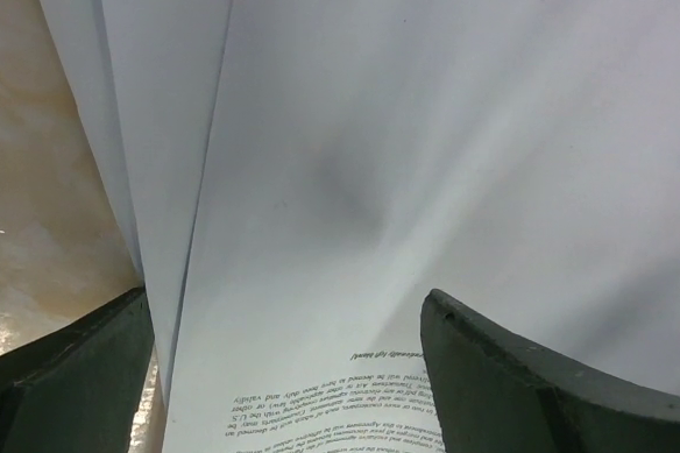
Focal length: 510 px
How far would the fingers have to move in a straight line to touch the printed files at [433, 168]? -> 6.3cm
